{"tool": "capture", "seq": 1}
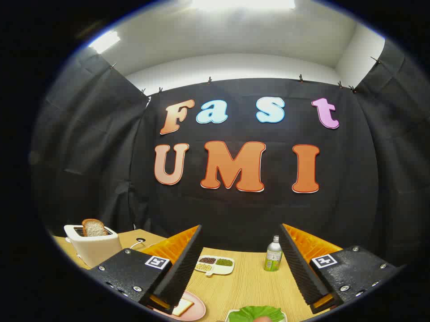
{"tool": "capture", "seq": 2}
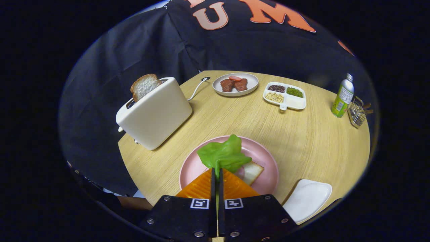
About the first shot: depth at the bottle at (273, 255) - 36.6 centimetres
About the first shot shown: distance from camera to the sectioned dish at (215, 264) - 43.4 centimetres
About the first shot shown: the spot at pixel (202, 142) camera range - 95.6 centimetres
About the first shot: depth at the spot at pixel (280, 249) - 36.9 centimetres
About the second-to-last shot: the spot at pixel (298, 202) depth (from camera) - 65.4 centimetres
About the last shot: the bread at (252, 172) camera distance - 18.5 centimetres
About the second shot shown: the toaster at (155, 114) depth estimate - 26.0 centimetres
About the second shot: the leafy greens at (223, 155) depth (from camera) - 15.2 centimetres
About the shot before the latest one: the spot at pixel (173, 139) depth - 105.9 centimetres
